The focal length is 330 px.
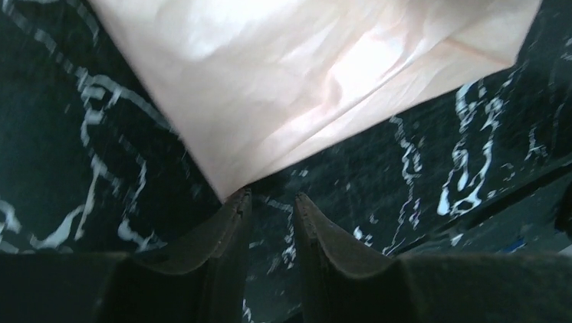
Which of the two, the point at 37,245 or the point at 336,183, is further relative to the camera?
the point at 336,183

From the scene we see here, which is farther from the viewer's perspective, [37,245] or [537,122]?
[537,122]

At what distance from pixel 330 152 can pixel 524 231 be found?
0.817 ft

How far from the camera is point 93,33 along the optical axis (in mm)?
95

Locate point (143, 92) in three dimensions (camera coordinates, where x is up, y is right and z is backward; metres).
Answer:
(0.023, -0.048, -0.110)

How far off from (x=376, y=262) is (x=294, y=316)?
0.548 ft

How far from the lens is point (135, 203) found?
0.426 ft

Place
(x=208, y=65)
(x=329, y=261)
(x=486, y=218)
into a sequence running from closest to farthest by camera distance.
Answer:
(x=329, y=261) < (x=208, y=65) < (x=486, y=218)

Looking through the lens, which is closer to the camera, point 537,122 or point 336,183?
point 336,183

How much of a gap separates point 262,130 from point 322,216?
0.04 m

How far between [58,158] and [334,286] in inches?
4.07

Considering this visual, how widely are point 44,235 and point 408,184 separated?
0.18m

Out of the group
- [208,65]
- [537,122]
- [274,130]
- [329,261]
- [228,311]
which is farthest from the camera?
[537,122]

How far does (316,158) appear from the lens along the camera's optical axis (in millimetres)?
157

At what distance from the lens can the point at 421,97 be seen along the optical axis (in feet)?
0.52

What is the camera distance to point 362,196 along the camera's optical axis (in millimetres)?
184

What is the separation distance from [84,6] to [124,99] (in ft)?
0.10

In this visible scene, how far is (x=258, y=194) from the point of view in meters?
0.15

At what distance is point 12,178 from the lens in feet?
0.35

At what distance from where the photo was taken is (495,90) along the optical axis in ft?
0.61

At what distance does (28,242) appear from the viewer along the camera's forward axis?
11.9cm

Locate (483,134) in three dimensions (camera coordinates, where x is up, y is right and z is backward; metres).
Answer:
(0.016, 0.118, -0.201)

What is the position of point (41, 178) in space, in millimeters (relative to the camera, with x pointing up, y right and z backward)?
(-6, -84, -110)
